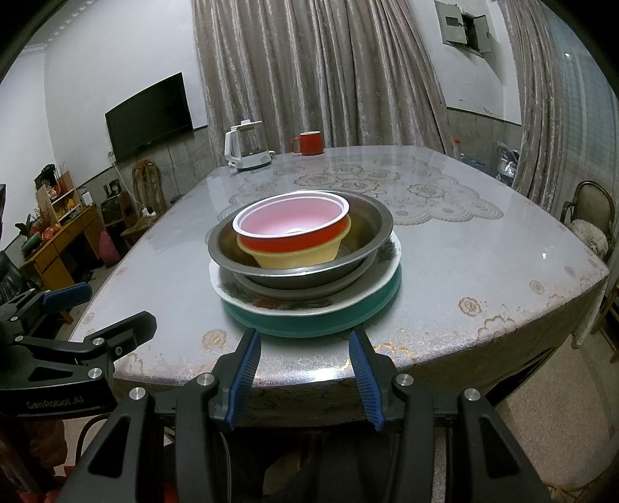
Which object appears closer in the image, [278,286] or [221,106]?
[278,286]

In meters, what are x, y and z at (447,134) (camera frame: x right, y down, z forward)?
(1.176, -1.124, 1.456)

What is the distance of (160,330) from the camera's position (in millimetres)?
226

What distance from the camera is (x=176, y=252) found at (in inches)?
14.26

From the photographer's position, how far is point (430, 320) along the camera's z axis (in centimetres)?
19.6

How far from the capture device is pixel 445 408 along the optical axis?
0.06 meters

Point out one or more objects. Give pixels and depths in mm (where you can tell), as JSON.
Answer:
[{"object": "yellow bowl", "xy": [298, 257], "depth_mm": 202}, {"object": "teal plate", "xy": [310, 323], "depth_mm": 187}, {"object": "steel bowl", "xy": [371, 228]}, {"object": "white floral plate", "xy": [248, 298], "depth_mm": 196}, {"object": "wall TV", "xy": [149, 116], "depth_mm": 1534}, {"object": "wooden cabinet", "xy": [58, 244]}]

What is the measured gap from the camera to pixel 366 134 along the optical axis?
176.1 centimetres

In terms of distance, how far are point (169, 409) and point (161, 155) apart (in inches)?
98.86

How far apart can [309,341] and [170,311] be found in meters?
0.17

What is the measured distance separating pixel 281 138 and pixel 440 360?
201.6 cm

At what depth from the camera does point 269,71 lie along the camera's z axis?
1.38 metres

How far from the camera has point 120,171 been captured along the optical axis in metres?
1.83

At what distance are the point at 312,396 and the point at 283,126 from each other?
2.02 metres

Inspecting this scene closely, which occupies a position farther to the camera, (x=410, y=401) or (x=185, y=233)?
(x=185, y=233)

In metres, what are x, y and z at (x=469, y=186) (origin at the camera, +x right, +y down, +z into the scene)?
(0.409, -0.208, 0.457)

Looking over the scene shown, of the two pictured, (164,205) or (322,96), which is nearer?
(322,96)

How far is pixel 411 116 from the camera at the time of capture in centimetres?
148.6
